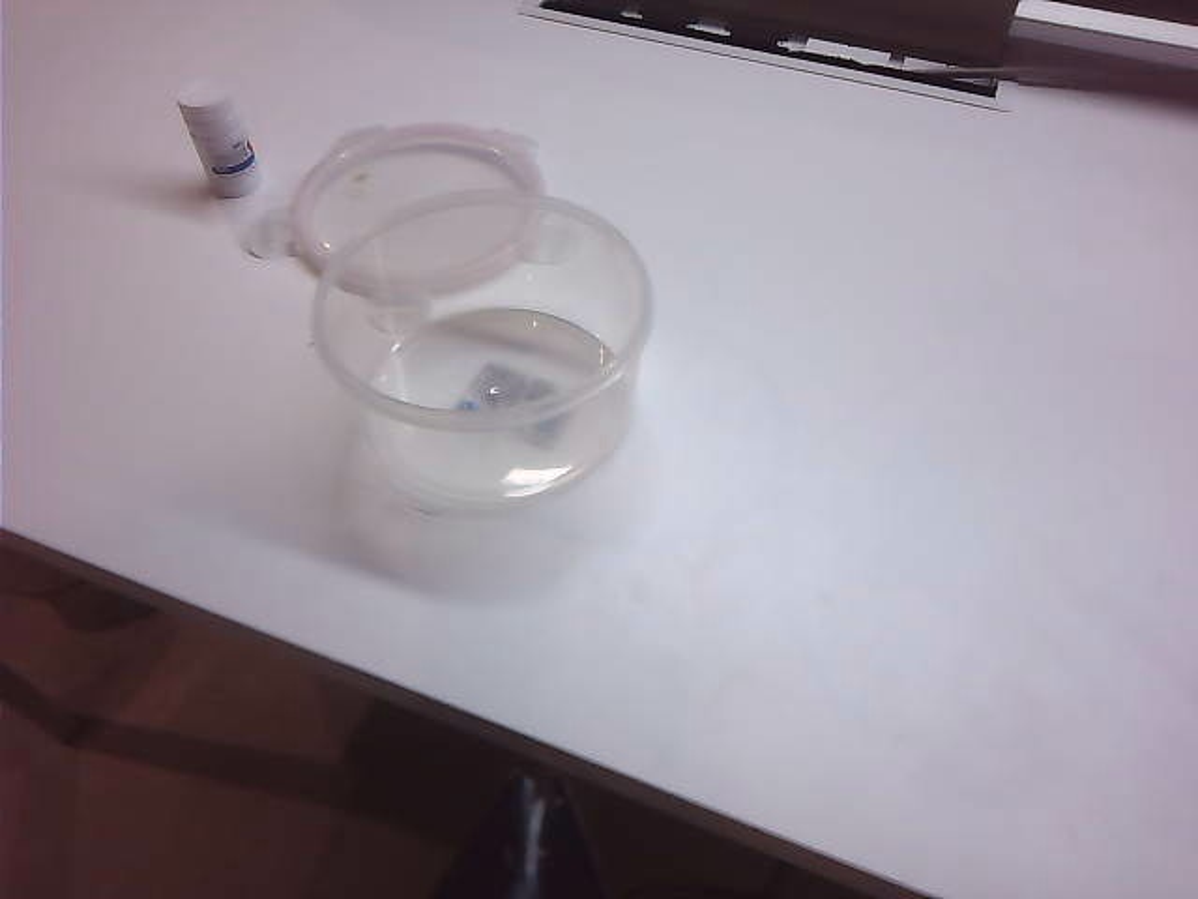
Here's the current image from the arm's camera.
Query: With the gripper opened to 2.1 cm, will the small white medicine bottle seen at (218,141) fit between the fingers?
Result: no
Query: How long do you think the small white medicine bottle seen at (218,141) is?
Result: 6.6 cm
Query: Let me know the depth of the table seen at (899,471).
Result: 42.5 cm
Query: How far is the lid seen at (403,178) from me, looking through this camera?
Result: 57.2 cm
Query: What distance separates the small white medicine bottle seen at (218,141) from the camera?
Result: 52.5 cm
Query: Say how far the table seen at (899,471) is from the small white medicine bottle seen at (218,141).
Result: 44.5 cm
